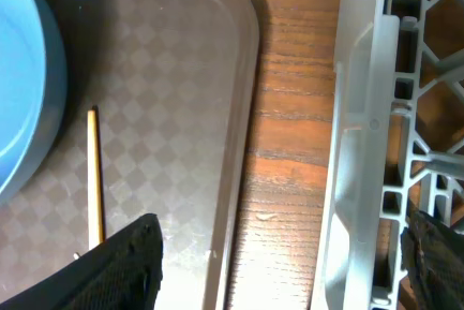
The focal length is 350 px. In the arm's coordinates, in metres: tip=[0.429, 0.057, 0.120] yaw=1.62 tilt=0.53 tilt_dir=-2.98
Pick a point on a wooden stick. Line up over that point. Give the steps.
Wooden stick: at (95, 218)
Where the gripper would land: (291, 189)
Offset right in the picture ≈ -0.128 m
Offset up in the picture ≈ -0.021 m
Picture right, in the arm's axes = (cos(yaw), sin(yaw)) = (cos(1.62), sin(1.62)) = (-0.049, 0.999)
Picture up, in the arm's axes = (-sin(yaw), cos(yaw)) = (-0.999, -0.049)
Move = offset right × picture right + offset up × picture up = -0.128 × (-0.049, 0.999) + (-0.021) × (-0.999, -0.049) = (0.027, -0.127) m
Target = tip + move = (0.429, 0.057) + (0.027, -0.127) = (0.456, -0.070) m
Distance to move = √(0.027² + (-0.127)²) = 0.130 m
Lined up already (within 0.02 m)? 0.130 ≥ 0.02, so no
